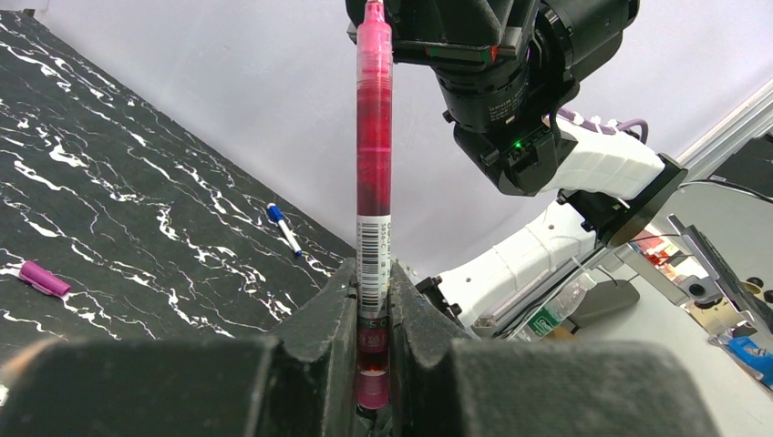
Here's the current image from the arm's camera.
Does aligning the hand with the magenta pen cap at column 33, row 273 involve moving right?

No.

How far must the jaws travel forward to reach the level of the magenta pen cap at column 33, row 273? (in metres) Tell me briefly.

Looks like 0.103 metres.

